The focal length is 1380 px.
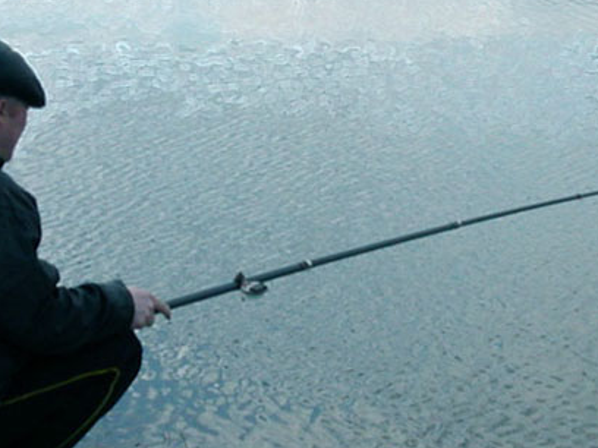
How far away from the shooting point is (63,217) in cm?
858

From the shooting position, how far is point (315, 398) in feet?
20.4

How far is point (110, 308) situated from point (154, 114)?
695 cm

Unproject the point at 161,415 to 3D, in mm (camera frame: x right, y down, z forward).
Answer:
(-593, 833, 6104)

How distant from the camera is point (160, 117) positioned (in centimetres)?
1076

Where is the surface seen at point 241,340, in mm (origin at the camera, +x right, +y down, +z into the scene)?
(-280, 569, 6808)

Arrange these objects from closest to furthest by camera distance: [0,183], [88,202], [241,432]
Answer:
[0,183] → [241,432] → [88,202]

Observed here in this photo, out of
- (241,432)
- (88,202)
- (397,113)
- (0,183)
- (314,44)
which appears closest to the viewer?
(0,183)

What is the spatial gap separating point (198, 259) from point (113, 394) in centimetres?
354

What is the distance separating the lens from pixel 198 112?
10913 millimetres

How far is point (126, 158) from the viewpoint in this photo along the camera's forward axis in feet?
31.8

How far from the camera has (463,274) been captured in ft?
24.6

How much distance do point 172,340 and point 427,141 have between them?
3662mm

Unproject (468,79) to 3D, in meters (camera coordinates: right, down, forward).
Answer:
(1.44, -1.23, 11.73)

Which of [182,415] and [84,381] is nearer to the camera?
[84,381]

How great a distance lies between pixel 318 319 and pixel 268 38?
708 centimetres

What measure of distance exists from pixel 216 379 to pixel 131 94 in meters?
5.53

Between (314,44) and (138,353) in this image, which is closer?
(138,353)

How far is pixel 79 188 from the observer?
9.13 m

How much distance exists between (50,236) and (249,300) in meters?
1.58

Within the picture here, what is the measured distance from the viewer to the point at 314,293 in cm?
735

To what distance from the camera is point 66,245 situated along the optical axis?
26.5 ft

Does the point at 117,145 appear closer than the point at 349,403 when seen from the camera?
No
